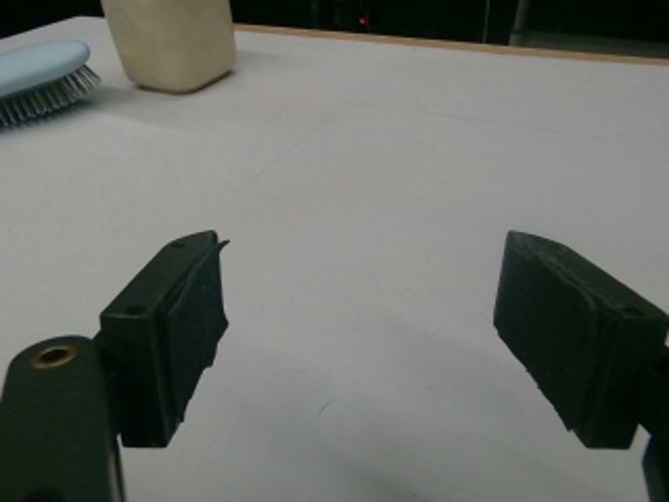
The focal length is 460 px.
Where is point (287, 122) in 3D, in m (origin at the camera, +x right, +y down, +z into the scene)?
(-0.033, -0.090, 0.319)

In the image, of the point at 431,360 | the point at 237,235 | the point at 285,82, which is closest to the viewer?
the point at 431,360

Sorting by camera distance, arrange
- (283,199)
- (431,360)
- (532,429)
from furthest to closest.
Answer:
(283,199) → (431,360) → (532,429)

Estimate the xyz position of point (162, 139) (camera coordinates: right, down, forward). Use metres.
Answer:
(-0.118, -0.077, 0.308)

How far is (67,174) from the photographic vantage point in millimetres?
276

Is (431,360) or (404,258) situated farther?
(404,258)

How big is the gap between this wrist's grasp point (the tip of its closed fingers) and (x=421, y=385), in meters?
0.060

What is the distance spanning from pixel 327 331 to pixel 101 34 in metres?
0.551

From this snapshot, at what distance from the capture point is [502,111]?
31.7 centimetres

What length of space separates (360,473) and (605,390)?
0.080 meters

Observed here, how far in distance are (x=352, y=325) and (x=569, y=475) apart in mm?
82

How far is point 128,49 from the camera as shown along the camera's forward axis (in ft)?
1.185

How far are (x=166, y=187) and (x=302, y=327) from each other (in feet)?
0.445

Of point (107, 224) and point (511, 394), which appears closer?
point (511, 394)

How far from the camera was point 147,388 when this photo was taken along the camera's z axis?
67 millimetres

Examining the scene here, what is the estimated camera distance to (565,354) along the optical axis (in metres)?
0.079

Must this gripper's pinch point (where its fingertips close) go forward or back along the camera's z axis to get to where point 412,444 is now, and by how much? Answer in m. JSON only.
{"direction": "forward", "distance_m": 0.024}

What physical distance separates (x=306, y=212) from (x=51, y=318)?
0.403ft

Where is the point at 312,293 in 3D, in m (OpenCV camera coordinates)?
(-0.009, 0.018, 0.187)

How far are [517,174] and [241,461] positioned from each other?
20.3 cm

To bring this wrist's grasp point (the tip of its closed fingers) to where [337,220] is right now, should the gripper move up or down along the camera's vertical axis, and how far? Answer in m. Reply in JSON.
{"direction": "up", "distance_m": 0.021}

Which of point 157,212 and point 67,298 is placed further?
point 157,212

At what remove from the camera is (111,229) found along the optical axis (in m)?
0.228

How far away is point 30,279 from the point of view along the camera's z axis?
20.1 centimetres

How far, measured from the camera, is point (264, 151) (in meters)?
0.287

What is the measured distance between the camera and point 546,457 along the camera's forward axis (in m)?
0.133

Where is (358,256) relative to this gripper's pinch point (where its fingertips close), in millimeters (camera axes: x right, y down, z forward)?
(5, -4, 91)
